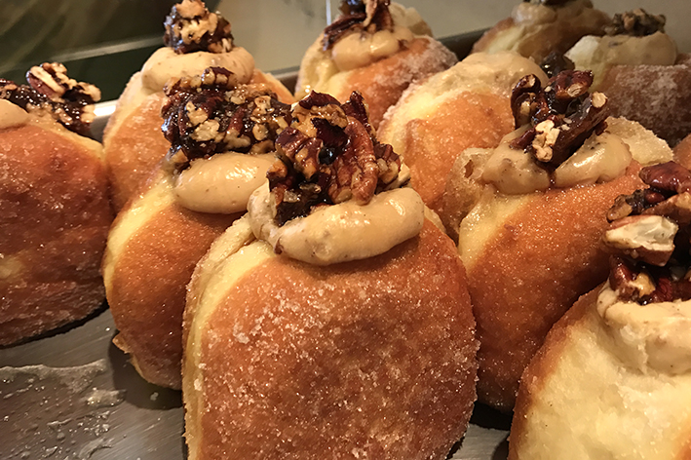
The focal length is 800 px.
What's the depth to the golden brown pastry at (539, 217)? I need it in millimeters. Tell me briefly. From the viewpoint of this photo, the golden brown pastry at (539, 217) is 254 mm away.
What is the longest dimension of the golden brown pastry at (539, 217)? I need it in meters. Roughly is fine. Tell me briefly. Measured end to end, the golden brown pastry at (539, 217) is approximately 0.11 m.
